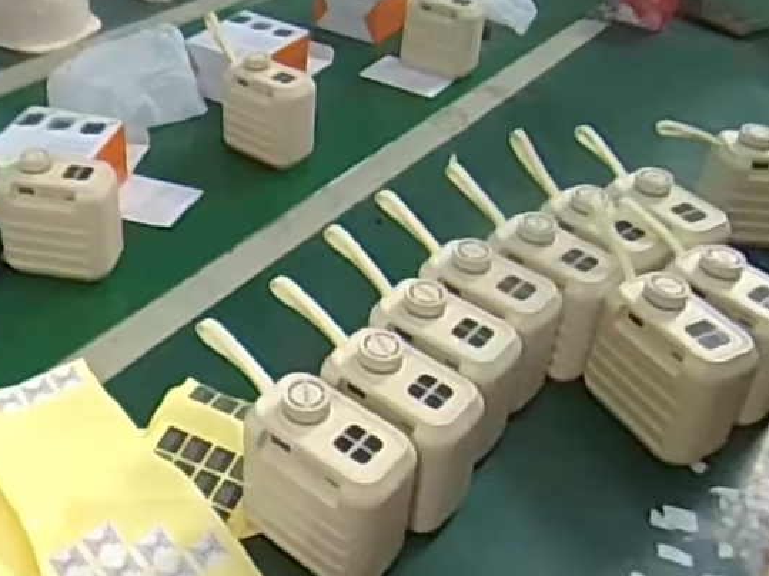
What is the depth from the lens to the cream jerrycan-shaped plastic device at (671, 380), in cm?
55.1
